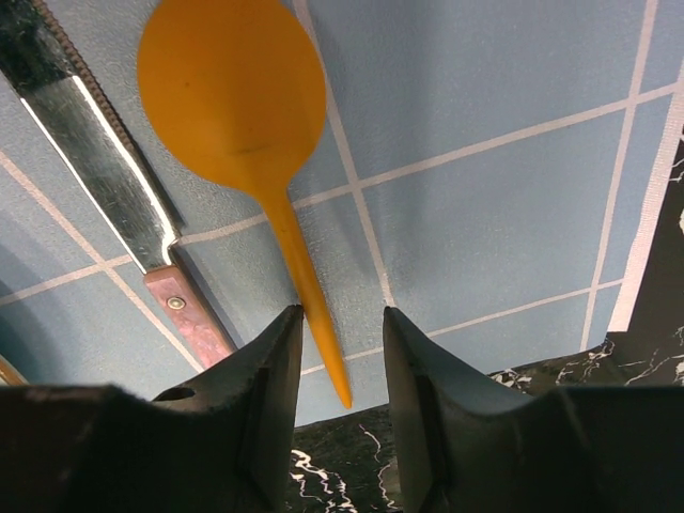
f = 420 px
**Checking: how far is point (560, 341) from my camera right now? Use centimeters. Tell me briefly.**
Somewhere near 19.7 centimetres.

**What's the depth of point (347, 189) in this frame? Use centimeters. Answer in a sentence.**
The camera is 12.5 centimetres from point (347, 189).

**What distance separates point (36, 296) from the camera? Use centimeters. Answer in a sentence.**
That's 13.4 centimetres.

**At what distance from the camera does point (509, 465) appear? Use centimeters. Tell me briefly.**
Approximately 4.5 centimetres.

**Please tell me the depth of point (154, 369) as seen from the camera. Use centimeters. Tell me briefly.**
About 16.8 centimetres.

